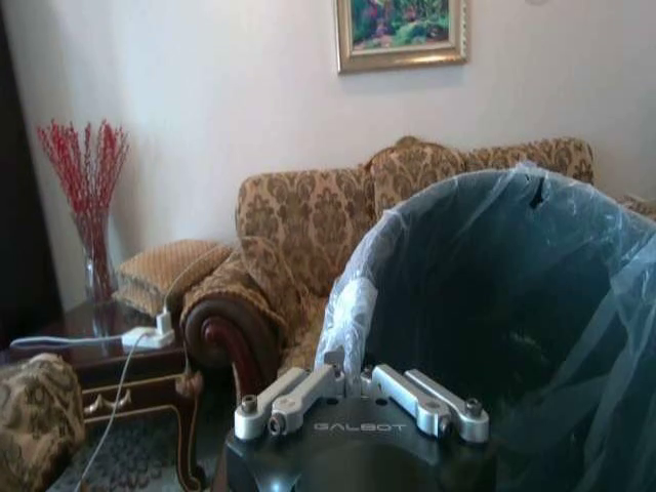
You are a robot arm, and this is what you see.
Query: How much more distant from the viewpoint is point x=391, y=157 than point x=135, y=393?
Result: around 0.57 metres
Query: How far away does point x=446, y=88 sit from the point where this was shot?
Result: around 2.10 metres
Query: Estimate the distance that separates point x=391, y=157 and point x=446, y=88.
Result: around 0.59 metres
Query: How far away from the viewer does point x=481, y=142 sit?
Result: around 2.14 metres
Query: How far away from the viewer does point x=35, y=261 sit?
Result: around 1.85 metres
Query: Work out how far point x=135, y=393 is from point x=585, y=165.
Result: around 2.42 metres
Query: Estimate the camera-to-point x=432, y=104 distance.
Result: around 2.10 metres
